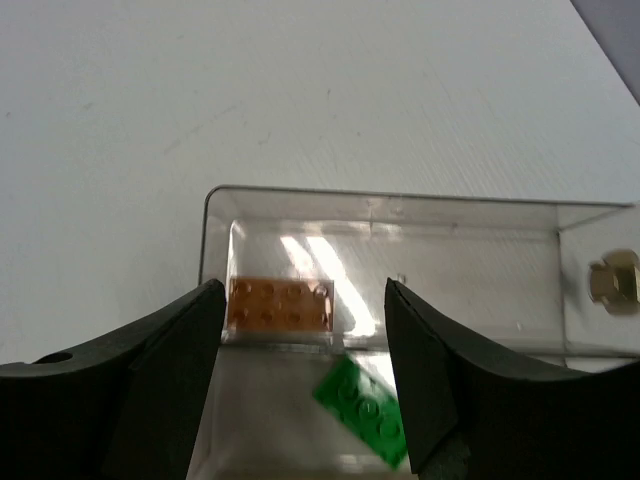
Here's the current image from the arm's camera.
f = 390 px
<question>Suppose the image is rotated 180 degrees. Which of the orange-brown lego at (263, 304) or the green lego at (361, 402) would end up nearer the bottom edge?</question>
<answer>the orange-brown lego</answer>
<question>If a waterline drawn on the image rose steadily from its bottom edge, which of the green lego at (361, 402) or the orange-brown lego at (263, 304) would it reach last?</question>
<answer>the orange-brown lego</answer>
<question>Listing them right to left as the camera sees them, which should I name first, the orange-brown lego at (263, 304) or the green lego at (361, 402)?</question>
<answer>the green lego</answer>
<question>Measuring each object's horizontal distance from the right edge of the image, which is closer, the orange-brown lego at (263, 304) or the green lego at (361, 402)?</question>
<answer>the green lego</answer>
